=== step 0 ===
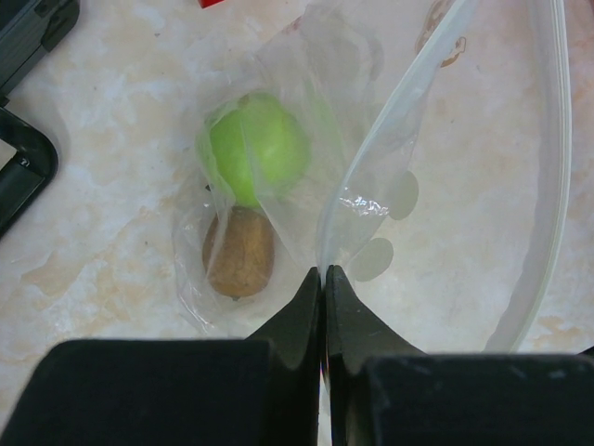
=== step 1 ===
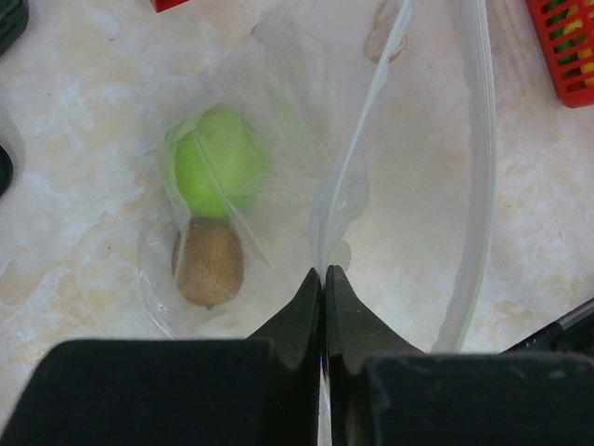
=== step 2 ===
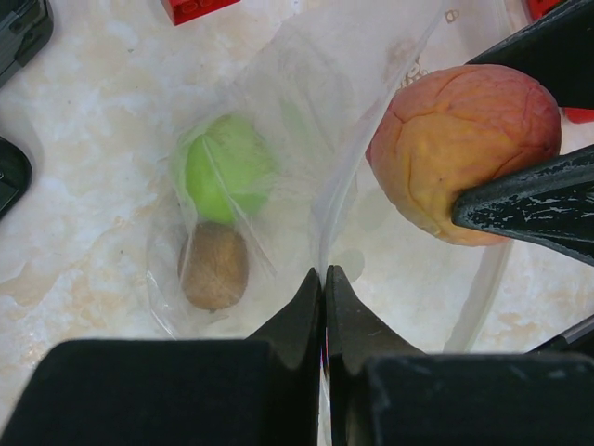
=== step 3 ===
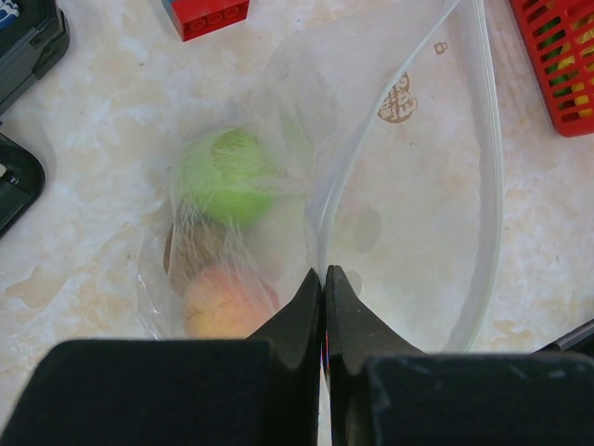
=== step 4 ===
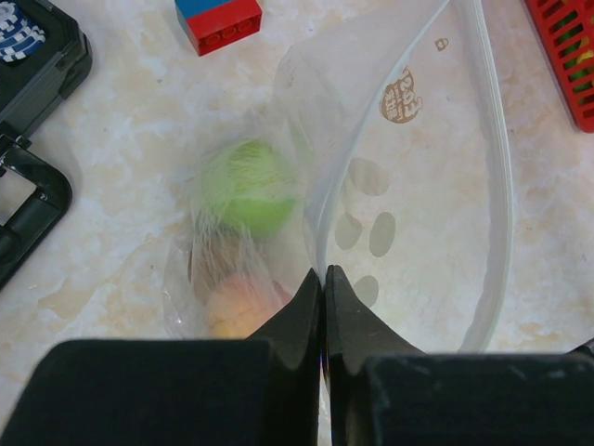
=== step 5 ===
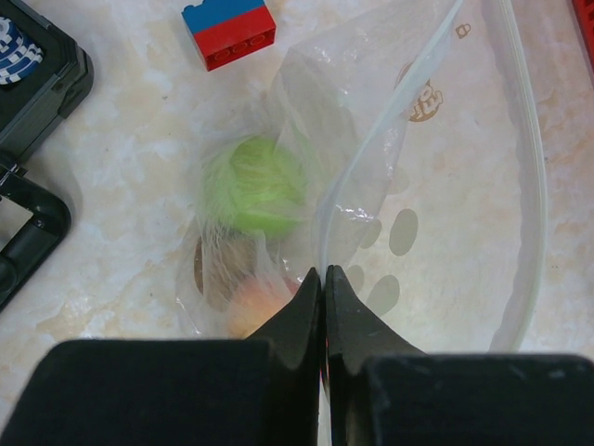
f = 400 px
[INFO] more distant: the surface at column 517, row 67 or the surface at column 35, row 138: The surface at column 517, row 67.
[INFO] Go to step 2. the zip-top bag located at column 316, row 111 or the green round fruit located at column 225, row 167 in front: The green round fruit.
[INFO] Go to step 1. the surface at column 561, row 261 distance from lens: 42.6 centimeters.
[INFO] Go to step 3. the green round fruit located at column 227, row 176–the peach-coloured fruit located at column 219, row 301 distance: 10.3 centimeters.
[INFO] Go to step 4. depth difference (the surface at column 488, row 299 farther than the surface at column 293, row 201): 6.2 centimeters.
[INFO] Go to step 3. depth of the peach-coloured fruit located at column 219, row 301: 33.5 centimeters.
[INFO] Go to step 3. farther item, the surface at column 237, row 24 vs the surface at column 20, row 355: The surface at column 237, row 24.
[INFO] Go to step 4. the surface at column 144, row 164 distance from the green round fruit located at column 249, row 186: 10.1 centimeters.
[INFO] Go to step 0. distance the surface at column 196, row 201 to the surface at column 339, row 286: 23.0 centimeters.
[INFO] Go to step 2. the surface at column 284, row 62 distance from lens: 35.9 centimeters.
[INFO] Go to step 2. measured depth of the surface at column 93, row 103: 33.1 centimeters.
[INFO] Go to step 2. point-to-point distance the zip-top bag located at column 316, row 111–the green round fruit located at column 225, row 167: 10.8 centimeters.
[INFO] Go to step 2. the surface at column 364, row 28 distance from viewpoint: 37.4 centimeters.
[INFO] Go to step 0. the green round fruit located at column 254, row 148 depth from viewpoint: 27.9 centimeters.
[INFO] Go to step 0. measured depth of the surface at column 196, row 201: 32.8 centimeters.
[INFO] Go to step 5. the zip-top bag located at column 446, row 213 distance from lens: 37.1 centimeters.
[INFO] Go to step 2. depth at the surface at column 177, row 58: 34.6 centimeters.
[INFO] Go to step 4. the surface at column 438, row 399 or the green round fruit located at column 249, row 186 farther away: The green round fruit located at column 249, row 186.
